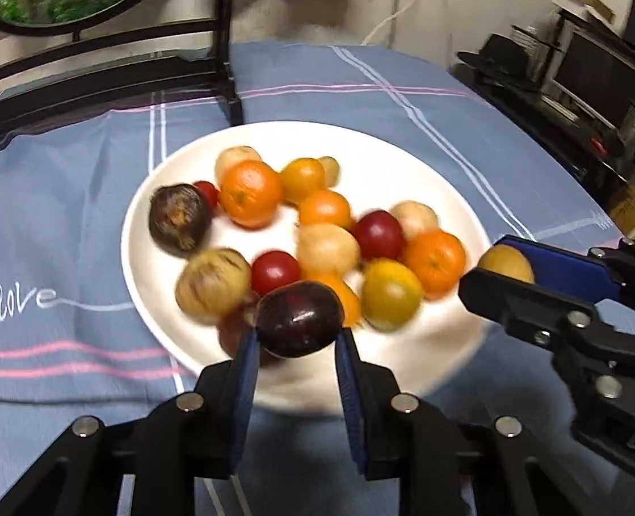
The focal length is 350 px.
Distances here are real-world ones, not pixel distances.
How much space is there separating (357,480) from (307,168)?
0.684 feet

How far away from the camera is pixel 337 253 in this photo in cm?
20.3

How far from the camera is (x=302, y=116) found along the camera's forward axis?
0.373 m

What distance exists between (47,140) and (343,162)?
0.331 meters

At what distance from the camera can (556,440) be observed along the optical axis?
17.5 cm

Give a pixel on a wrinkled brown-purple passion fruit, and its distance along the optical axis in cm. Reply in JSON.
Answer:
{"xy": [180, 217], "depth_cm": 20.4}

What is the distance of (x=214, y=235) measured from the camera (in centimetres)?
24.1

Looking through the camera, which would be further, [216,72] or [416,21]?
[416,21]

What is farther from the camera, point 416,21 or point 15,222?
point 416,21

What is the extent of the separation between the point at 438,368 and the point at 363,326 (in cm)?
5.6

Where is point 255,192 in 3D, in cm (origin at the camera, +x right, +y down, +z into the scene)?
(-4.1, -4.4, 22.6)

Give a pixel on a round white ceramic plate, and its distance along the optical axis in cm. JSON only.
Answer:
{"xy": [159, 297], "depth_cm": 18.3}

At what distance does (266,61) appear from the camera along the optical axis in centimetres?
46.5

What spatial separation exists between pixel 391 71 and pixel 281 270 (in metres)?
0.448

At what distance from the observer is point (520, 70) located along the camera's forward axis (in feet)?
3.143

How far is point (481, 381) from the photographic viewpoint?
0.661ft

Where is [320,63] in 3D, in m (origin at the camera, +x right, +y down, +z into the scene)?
(0.009, -0.297, 0.476)

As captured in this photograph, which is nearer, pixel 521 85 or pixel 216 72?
pixel 216 72

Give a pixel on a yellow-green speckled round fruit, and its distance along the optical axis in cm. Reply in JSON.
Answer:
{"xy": [508, 263], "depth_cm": 11.8}

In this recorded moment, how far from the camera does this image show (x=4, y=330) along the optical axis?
16.0cm
